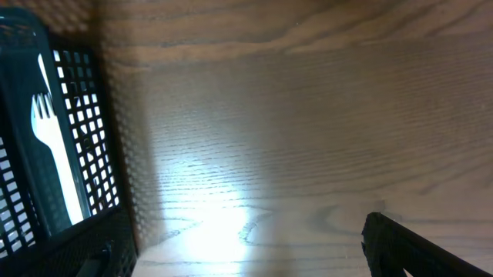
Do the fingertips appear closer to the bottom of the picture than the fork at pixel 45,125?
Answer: yes
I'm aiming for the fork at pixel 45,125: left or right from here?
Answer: left
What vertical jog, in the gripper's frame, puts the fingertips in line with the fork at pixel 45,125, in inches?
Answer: 0.9 in down
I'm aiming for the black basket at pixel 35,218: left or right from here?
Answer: left
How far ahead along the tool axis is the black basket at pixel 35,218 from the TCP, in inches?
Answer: 5.6 in
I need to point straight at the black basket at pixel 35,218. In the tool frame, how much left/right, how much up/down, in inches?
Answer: 9.3 in left and 5.1 in down
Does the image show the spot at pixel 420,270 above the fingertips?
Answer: no
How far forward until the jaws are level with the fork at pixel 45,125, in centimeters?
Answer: 16.4 cm
